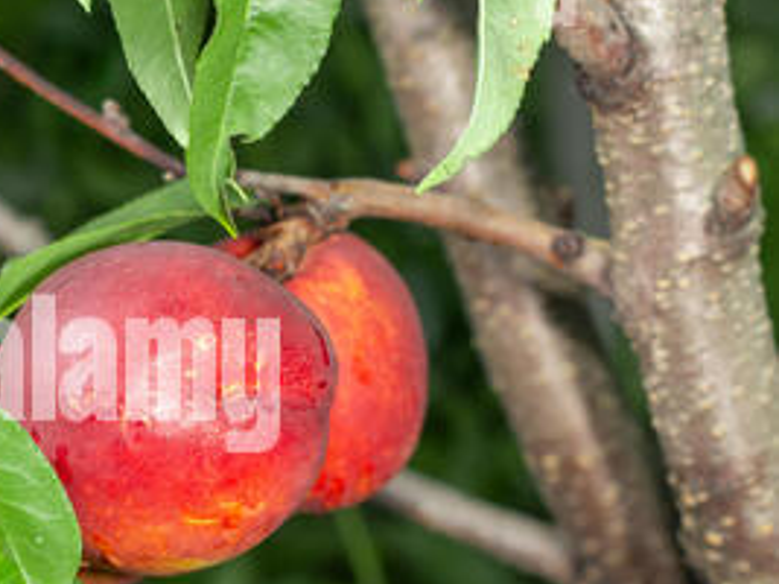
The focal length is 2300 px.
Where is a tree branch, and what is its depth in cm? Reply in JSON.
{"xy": [319, 191], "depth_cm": 52.0}
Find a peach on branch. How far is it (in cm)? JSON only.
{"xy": [170, 401], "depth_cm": 46.1}
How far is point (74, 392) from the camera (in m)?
0.46
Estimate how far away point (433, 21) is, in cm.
62.2
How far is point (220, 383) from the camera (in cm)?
46.3
